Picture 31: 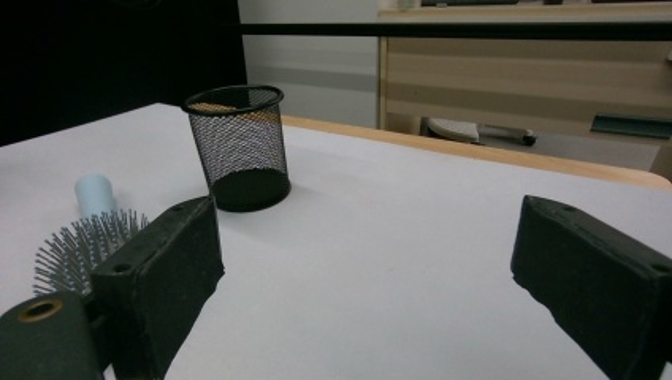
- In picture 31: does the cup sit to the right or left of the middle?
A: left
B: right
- A: left
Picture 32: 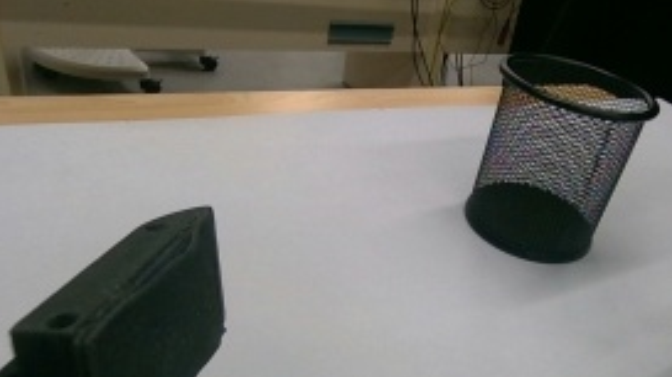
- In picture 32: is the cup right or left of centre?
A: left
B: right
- B: right
